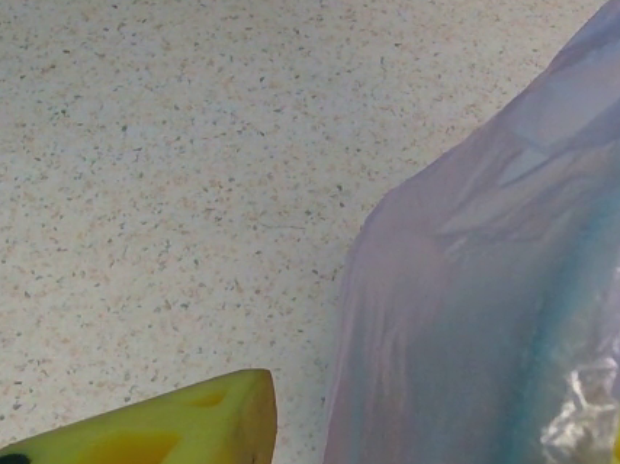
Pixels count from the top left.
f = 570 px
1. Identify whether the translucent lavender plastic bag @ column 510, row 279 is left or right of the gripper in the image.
right
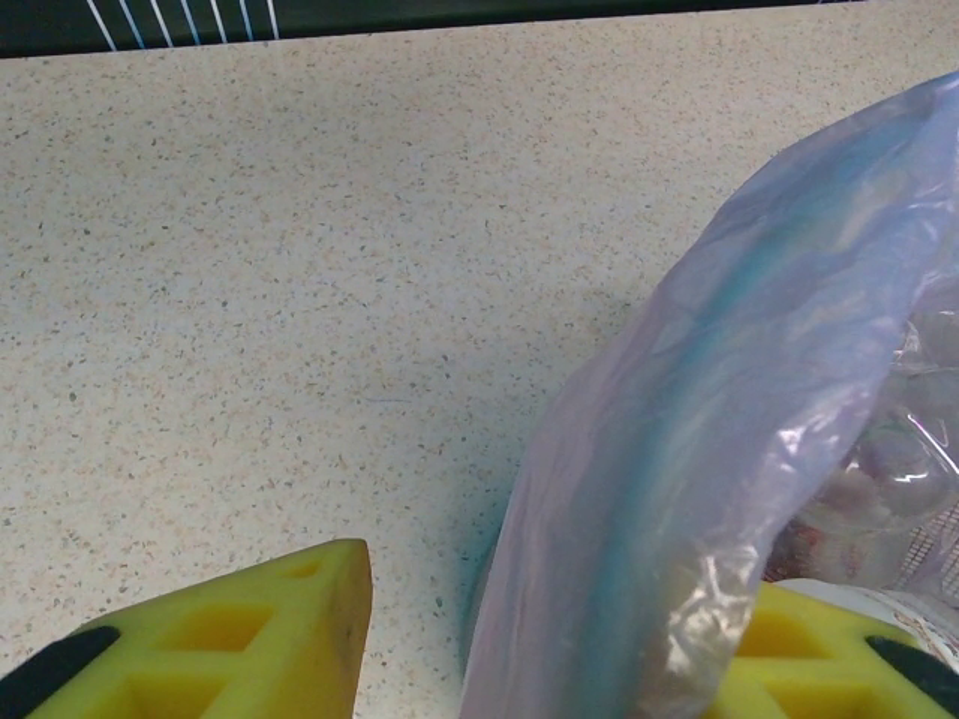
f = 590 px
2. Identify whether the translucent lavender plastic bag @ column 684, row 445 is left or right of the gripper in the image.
right
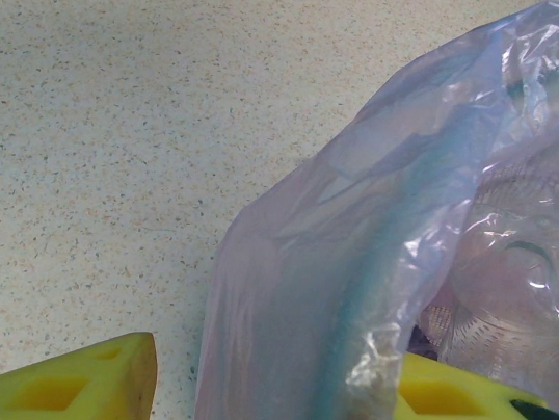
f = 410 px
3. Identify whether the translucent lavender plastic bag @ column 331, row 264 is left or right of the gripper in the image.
right
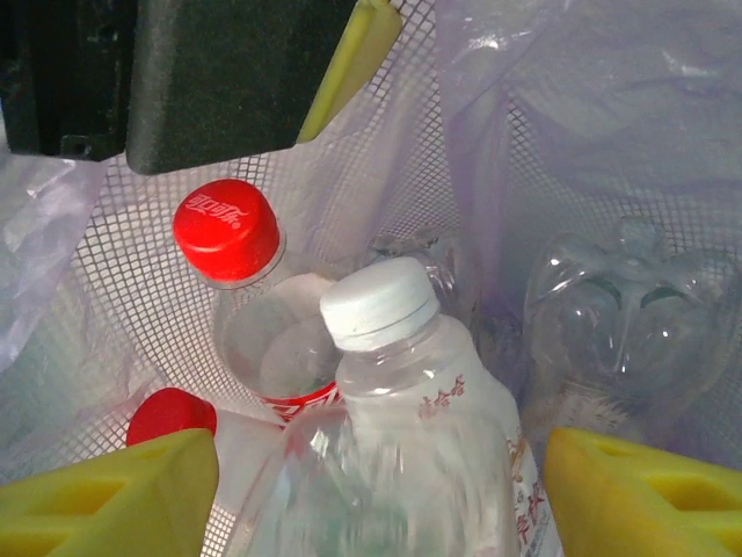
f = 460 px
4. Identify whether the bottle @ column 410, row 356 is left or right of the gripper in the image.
right
